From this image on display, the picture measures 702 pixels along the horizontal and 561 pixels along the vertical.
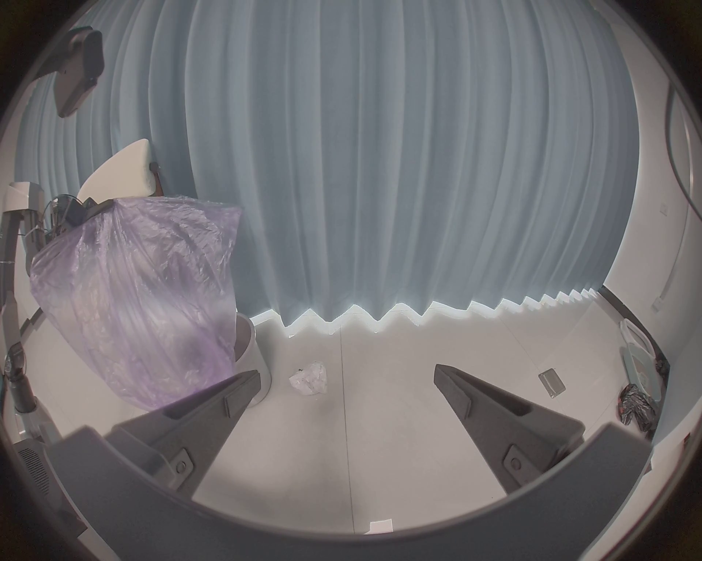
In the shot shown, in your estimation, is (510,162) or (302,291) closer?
(510,162)

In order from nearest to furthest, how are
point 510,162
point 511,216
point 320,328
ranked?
point 510,162
point 511,216
point 320,328

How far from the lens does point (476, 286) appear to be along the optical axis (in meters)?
0.719

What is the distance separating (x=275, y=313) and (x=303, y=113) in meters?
0.778

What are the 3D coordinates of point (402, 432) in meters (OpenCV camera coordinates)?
(0.149, 0.436, 0.451)

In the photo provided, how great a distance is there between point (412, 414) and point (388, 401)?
85 millimetres

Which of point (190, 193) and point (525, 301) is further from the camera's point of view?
point (525, 301)

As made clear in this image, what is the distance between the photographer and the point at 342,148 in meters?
0.449

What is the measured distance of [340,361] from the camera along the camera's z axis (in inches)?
26.35

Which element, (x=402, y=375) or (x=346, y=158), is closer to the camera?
(x=346, y=158)

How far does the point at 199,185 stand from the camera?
1.446 ft

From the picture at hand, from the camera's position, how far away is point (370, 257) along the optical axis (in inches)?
25.70

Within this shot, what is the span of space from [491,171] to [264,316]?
3.440ft

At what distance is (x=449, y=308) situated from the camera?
884 millimetres

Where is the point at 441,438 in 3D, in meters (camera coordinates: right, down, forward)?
(0.261, 0.453, 0.418)

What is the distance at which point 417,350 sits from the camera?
27.62 inches

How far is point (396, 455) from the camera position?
395 mm

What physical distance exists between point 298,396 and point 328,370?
13.8 centimetres

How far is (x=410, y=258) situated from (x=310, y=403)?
59.1 centimetres

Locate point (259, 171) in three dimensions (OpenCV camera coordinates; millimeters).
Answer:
(-248, -299, 443)

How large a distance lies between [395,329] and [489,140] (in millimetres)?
767

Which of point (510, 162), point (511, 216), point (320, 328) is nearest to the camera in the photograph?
point (510, 162)

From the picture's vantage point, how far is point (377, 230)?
587 mm
